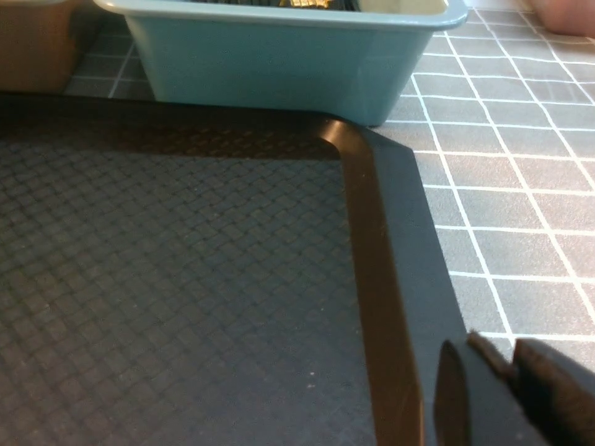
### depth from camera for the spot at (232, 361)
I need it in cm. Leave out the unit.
25.3

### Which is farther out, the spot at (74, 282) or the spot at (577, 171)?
spot at (577, 171)

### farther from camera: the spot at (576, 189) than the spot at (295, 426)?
yes

